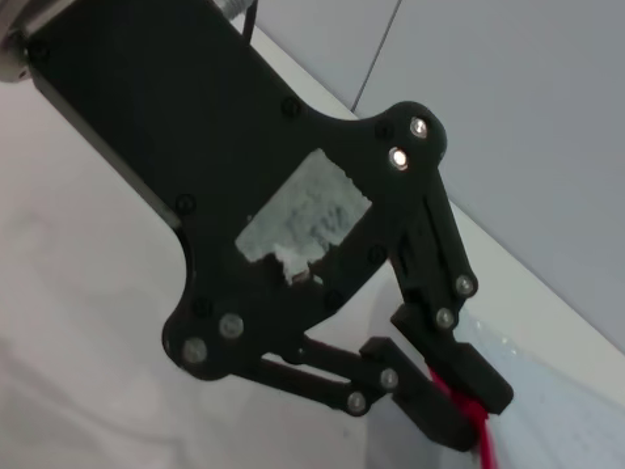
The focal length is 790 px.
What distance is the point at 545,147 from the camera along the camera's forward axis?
50.0cm

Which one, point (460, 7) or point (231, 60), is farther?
point (460, 7)

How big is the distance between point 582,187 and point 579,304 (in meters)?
0.075

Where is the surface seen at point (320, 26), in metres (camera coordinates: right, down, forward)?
(0.007, -0.172, 0.655)

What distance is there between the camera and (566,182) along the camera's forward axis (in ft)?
1.620

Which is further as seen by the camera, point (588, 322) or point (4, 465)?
point (588, 322)

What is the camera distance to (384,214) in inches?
7.36

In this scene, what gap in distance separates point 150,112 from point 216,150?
0.016 meters

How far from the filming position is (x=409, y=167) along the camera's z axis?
0.617 ft

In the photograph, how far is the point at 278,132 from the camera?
178mm

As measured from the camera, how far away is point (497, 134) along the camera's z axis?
0.530 meters

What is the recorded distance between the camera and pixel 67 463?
29.6cm

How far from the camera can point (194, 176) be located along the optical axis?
0.569ft

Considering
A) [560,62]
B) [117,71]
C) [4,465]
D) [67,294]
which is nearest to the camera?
[117,71]

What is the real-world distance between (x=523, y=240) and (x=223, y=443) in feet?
0.920

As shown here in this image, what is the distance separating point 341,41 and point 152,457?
41.6 cm

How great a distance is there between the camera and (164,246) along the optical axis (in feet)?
1.372

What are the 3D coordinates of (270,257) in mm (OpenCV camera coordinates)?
(-10, 5, 180)

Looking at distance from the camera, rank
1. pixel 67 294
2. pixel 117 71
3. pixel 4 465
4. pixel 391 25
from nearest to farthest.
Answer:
pixel 117 71
pixel 4 465
pixel 67 294
pixel 391 25

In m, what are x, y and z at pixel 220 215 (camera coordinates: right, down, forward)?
(-0.020, -0.004, 0.176)

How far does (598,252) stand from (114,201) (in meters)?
0.288

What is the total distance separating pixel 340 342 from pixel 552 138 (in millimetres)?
200

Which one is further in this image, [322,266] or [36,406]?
[36,406]
